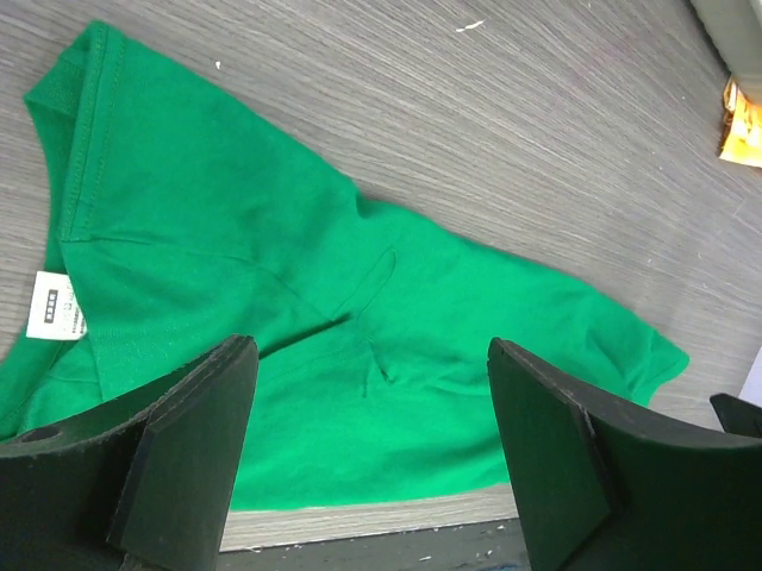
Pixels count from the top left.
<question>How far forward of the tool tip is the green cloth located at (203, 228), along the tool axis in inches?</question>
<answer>~3.5 inches</answer>
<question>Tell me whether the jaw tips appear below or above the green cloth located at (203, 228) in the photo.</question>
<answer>below</answer>
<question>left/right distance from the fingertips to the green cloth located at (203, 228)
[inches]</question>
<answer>3.3 inches to the left</answer>
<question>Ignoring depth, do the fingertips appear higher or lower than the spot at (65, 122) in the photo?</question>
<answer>lower</answer>
